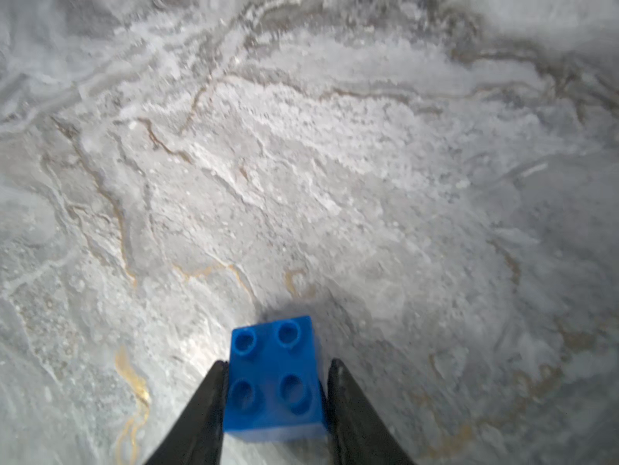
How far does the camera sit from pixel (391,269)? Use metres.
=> 0.111 metres.
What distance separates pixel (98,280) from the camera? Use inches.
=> 4.7 inches.
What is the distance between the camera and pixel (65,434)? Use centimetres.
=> 11.2 centimetres.
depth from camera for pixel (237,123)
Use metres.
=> 0.126 metres.
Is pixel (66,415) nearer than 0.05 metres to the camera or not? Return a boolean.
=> False
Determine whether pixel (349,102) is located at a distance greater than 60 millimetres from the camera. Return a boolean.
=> True
